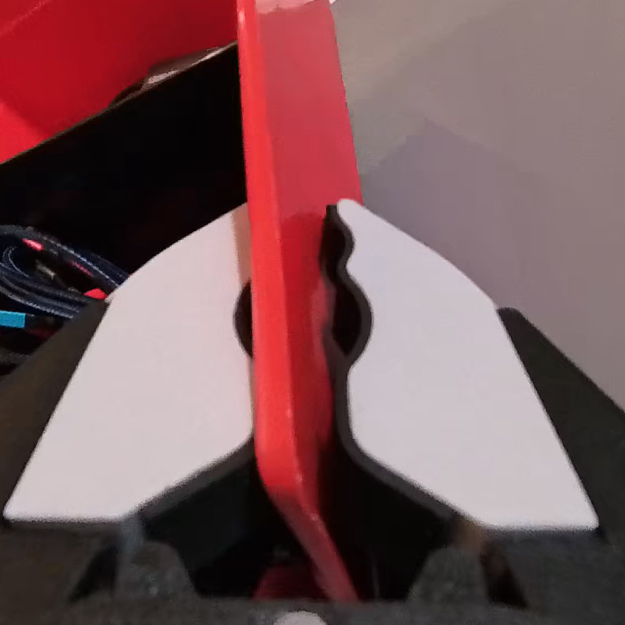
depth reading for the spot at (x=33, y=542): 65mm
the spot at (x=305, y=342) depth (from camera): 95mm
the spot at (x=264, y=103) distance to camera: 112mm
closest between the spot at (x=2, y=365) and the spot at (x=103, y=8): The spot at (x=2, y=365)
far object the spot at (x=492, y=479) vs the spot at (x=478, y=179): The spot at (x=478, y=179)
